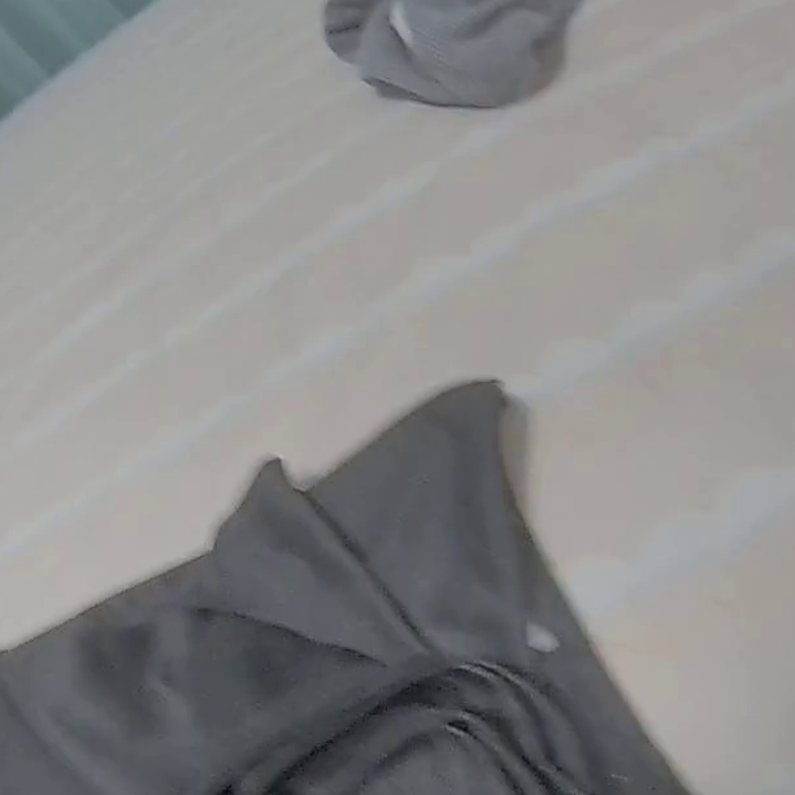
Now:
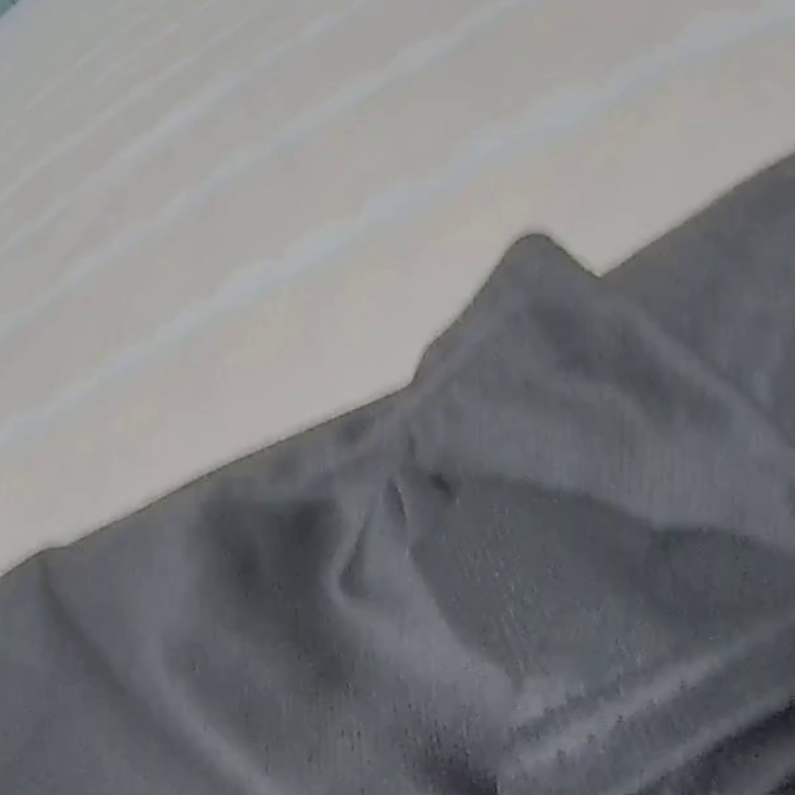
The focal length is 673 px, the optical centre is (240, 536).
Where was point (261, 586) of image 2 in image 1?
[115, 676]
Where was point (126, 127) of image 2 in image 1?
[61, 312]
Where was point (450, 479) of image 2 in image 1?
[212, 613]
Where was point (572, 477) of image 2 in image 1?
[271, 613]
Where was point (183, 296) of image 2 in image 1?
[90, 472]
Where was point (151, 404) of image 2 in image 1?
[67, 552]
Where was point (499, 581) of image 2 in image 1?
[226, 673]
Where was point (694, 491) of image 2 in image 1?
[328, 622]
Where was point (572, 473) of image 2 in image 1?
[271, 611]
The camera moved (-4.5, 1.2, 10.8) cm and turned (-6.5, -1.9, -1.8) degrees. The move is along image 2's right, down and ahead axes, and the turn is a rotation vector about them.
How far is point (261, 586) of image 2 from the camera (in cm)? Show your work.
In image 1: (115, 676)
Lens distortion: small
Without the rotation = (115, 676) rotated by (6.5, 1.9, 1.8) degrees = (137, 594)
Disparity in x = 137 − 261 = -124 px
Pixels from centre = 137 − 240 = -103 px
Depth = (focal length × move right − pixels from centre × move ahead) ÷ disparity = (673 × (-4.5) − (-103) × 10.8) ÷ (-124) = (-3028.5 − (-1112.4)) ÷ (-124) = -1916.1 ÷ (-124) = 15.5 cm
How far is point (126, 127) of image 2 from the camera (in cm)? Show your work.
In image 1: (61, 312)
Lens distortion: too large to triangulate
Estimated depth ≈ 34.4 cm
